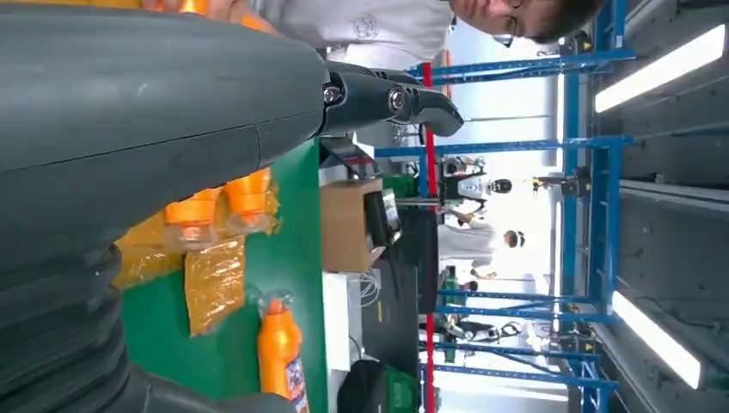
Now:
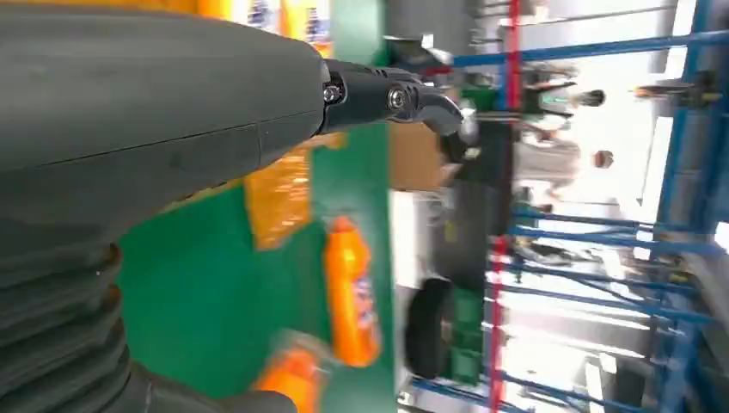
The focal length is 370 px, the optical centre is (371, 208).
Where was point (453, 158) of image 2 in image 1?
[380, 242]
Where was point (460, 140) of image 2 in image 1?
[387, 224]
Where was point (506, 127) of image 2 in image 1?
[430, 211]
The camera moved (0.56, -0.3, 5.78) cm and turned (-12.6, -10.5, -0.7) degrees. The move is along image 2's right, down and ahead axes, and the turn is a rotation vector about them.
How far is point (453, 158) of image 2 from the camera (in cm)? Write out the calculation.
Same point in image 1: (380, 242)
Lens distortion: small
With the camera's turn undone = (380, 242) rotated by (12.6, 10.5, 0.7) degrees = (449, 160)
Parallax in x = 449 - 453 = -4 px, too small to triangulate
Depth by eye ≈ 76.1 cm
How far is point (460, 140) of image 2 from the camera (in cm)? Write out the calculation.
Same point in image 1: (387, 224)
Lens distortion: small
With the camera's turn undone = (387, 224) rotated by (12.6, 10.5, 0.7) degrees = (458, 142)
Parallax in x = 458 - 460 = -2 px, too small to triangulate
Depth by eye ≈ 74.1 cm
